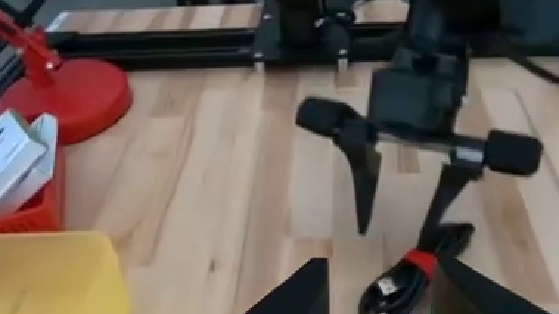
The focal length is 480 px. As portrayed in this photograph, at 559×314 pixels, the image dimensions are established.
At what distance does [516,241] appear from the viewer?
0.389 m

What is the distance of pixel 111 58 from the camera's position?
2.225 feet

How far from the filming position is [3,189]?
16.47 inches

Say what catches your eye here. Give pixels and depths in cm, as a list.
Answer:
- black coil (407, 280): 34.9 cm

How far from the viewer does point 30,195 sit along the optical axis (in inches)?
16.84

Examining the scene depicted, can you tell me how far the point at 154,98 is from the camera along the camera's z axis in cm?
62.6

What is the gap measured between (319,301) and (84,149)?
0.528m

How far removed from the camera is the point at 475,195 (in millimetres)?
435

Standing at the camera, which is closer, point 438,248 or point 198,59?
point 438,248

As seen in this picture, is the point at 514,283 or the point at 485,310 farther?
the point at 514,283

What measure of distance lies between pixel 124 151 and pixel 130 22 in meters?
0.302

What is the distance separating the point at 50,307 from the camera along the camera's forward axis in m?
0.400

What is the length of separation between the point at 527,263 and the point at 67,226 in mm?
417

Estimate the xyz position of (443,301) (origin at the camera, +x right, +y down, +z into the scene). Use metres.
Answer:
(0.033, 0.029, 0.092)

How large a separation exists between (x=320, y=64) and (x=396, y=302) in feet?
1.223

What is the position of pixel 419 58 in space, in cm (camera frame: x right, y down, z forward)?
(10.2, -7.2, 34.4)

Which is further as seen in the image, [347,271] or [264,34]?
[264,34]

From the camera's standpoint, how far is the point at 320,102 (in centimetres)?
38.5
